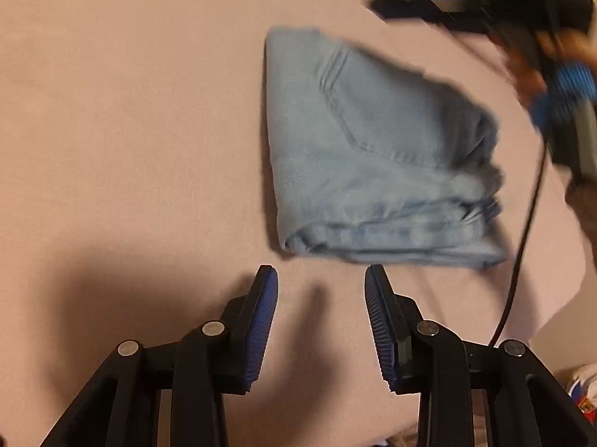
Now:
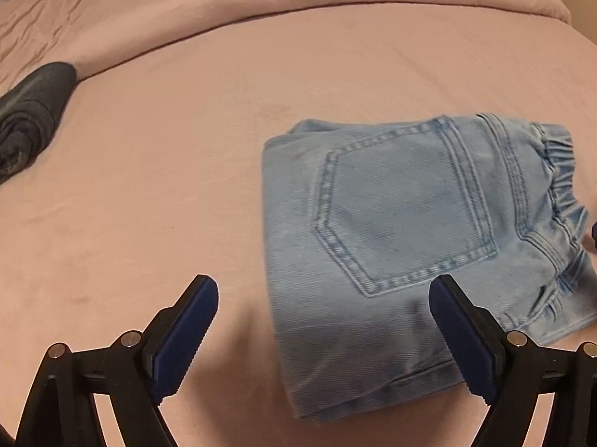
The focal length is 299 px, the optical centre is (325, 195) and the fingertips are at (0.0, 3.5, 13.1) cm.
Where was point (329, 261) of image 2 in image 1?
[330, 113]
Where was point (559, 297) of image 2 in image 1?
[481, 222]
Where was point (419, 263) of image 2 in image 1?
[394, 145]
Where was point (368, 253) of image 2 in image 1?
[359, 122]
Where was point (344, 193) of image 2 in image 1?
[350, 76]
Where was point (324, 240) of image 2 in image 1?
[327, 99]
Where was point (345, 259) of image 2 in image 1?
[341, 118]
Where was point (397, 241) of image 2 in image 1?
[380, 123]
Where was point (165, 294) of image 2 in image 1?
[142, 104]
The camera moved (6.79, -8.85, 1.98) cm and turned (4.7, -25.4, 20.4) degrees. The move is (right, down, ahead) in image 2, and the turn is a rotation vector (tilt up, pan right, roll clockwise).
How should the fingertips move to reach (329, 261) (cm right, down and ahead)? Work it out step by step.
Match in image 1: (330, 113)
Lens distortion: small
Without the rotation = (330, 113) rotated by (-4.7, 25.4, -20.4) degrees = (440, 112)
Parallax in y = 112 - 261 = -149 px
Pixels from centre = 112 - 195 = -83 px
Depth = (focal length · move down - pixels from centre · move ahead) / parallax = (299 · (-8.85) - (-83) · 1.98) / (-149) = (-2646.15 - (-164.34)) / (-149) = -2481.81 / (-149) = 16.7 cm
Right of the camera = (x - centre x) · depth / focal length = (329 - 325) · 16.7 / 299 = 0.2 cm
Down from the camera = (y - centre y) · depth / focal length = (261 - 195) · 16.7 / 299 = 3.7 cm
Offset = (right, down, depth) - fingertips = (0.2, 3.7, 16.7) - (0.0, 3.5, 13.1) = (0.2, 0.2, 3.6) cm
Is that point where the fingertips would close? no
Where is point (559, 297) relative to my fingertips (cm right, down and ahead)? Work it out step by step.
Match in image 1: (481, 222)
Lens distortion: too large to triangulate
Estimated depth ≈ 13.8 cm
Right of the camera ≈ 14.9 cm
Down from the camera ≈ 6.5 cm
Offset = (right, down, depth) - fingertips = (14.9, 6.5, 13.8) - (0.0, 3.5, 13.1) = (14.9, 3.0, 0.7) cm
Is that point where the fingertips would close? no
